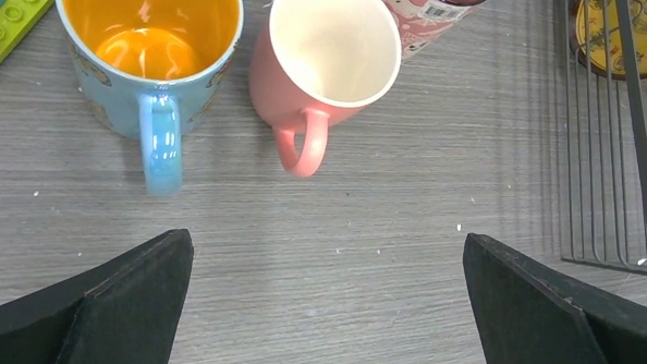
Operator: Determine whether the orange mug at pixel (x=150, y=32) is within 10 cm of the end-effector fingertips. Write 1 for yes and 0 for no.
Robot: 0
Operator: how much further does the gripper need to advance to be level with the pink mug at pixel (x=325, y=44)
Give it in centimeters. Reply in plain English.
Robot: Looks like 20.3 cm.
